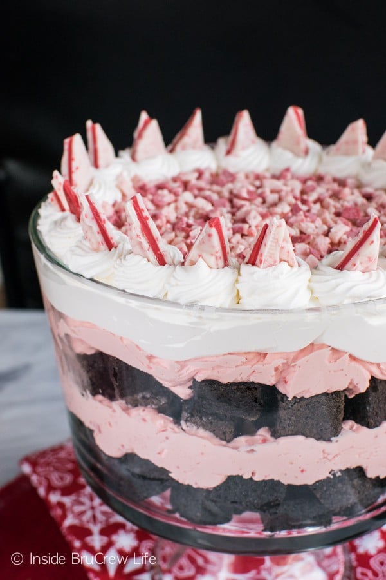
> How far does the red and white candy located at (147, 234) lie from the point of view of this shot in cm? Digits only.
45.9
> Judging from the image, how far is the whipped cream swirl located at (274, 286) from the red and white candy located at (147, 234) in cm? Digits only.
6.6
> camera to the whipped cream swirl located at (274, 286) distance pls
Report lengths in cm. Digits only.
43.7
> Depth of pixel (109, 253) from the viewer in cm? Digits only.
46.8
